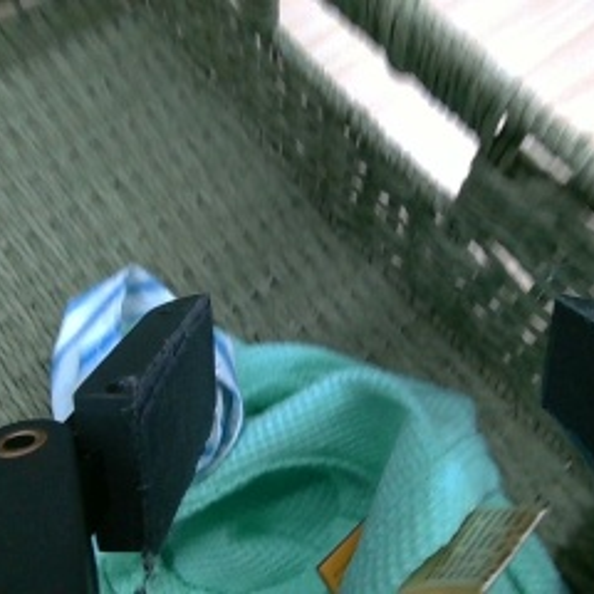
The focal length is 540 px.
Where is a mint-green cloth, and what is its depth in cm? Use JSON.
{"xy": [362, 446], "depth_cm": 17.6}
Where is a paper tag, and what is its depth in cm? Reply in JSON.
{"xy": [332, 570], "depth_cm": 17.3}
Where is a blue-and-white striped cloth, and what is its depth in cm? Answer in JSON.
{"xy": [105, 310], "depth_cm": 17.7}
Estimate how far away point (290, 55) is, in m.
0.171
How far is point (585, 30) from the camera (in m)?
0.281
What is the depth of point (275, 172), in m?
0.231
